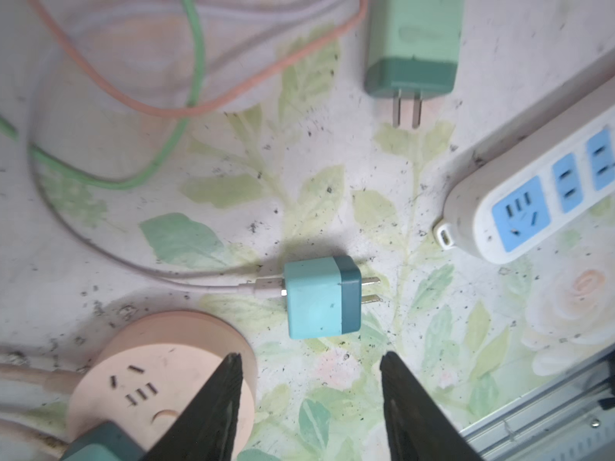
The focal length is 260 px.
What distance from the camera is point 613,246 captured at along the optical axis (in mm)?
208

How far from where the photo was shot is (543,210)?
154 millimetres

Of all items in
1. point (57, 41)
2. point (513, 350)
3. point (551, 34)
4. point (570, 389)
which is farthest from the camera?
point (570, 389)

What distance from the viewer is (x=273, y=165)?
152mm

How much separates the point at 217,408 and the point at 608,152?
236 mm

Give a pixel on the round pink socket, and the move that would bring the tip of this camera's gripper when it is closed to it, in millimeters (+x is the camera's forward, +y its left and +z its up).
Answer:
[160,383], offset (52, 82, -31)

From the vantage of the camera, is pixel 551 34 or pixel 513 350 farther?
pixel 513 350

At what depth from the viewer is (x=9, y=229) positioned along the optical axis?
0.466ft

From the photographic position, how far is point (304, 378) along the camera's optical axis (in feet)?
0.649

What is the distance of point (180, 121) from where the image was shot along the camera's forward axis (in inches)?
5.46

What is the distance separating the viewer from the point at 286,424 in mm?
208

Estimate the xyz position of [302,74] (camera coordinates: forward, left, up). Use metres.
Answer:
(0.141, 0.003, 0.081)

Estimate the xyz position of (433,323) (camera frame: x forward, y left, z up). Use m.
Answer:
(0.202, -0.099, -0.068)

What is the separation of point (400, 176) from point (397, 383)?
0.118 m

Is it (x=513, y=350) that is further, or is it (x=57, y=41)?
(x=513, y=350)

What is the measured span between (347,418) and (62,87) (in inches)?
10.79

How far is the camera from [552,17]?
151mm

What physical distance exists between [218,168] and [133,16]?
76 millimetres
